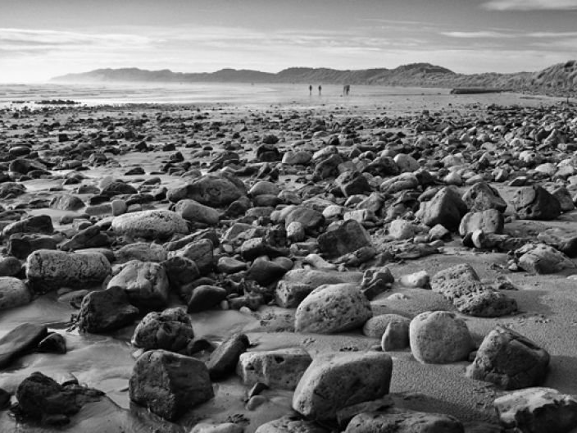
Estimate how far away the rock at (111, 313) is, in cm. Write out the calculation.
Edges: (76, 315), (140, 315)
Real size ≈ 33.4 cm
Size in pixels = 140 − 76 = 64 px
Focal length ≈ 530 px
Depth = focal length × real size / size in pixels = 530 × 33.4 / 64 = 276.6 cm
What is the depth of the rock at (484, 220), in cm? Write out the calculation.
Edges: (459, 223), (504, 220)
Real size ≈ 32.5 cm
Size in pixels = √((504 − 459)² + (223 − 220)²) = 45 px
Depth = focal length × real size / size in pixels = 530 × 32.5 / 45 = 382.8 cm
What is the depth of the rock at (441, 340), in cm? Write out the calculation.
Edges: (408, 337), (472, 337)
Real size ≈ 26.8 cm
Size in pixels = 472 − 408 = 64 px
Depth = focal length × real size / size in pixels = 530 × 26.8 / 64 = 221.9 cm
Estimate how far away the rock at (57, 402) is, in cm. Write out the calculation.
Edges: (23, 379), (99, 399)
Real size ≈ 29.9 cm
Size in pixels = √((99 − 23)² + (399 − 379)²) = 79 px
Depth = focal length × real size / size in pixels = 530 × 29.9 / 79 = 200.6 cm
